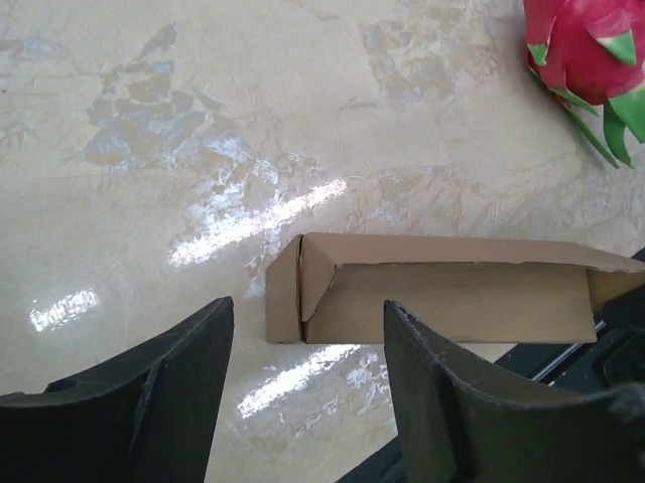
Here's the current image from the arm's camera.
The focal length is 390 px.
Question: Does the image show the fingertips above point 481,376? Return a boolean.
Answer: true

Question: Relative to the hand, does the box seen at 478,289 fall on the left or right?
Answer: right

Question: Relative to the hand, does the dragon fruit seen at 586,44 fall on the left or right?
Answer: right

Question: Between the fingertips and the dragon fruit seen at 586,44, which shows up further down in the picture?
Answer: the fingertips

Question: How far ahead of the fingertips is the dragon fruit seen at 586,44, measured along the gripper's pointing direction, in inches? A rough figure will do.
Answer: 10 in

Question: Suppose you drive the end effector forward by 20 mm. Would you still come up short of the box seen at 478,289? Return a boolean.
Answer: true

